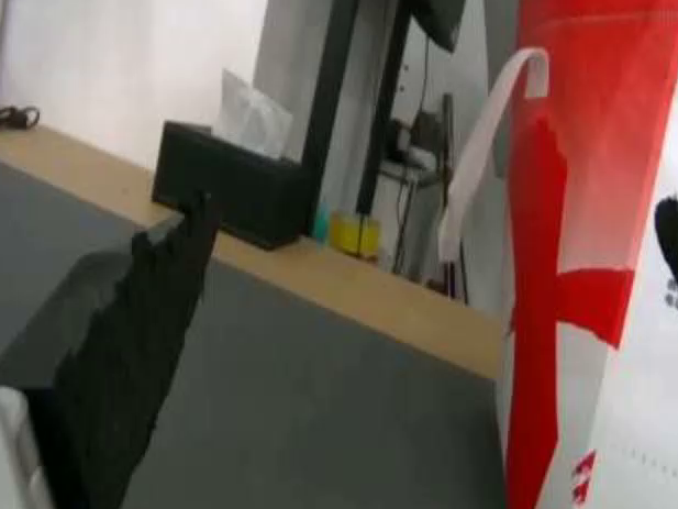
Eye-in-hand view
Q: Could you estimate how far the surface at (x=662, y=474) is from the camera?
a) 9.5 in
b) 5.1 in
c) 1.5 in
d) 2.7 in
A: a
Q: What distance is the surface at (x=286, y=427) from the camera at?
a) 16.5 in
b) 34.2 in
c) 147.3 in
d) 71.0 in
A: a
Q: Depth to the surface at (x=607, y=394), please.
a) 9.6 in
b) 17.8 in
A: a
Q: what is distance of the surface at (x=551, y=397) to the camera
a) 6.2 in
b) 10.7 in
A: b
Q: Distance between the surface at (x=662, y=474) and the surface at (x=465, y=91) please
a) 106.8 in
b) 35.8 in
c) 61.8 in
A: a
